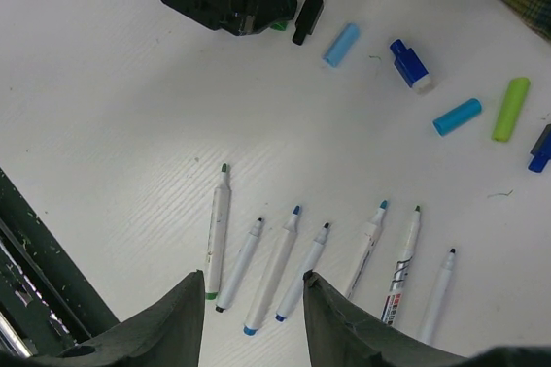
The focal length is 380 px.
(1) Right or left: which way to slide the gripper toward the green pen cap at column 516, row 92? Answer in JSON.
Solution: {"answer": "right"}
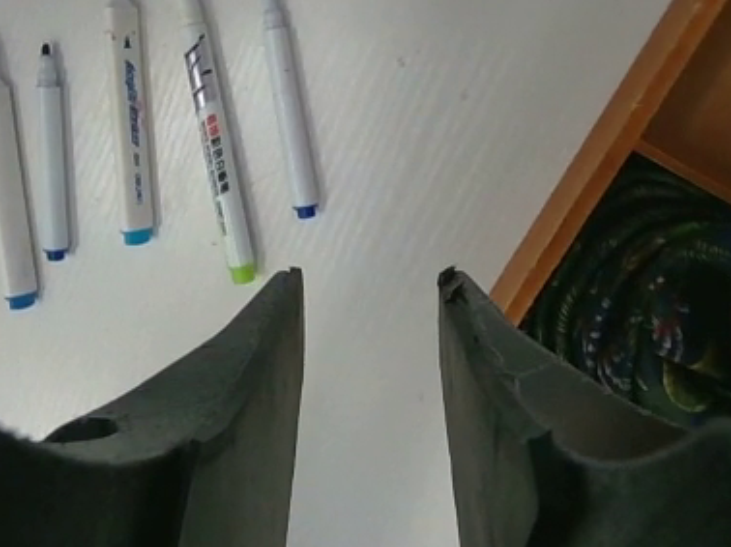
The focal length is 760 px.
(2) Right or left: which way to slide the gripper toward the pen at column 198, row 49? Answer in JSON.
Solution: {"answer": "left"}
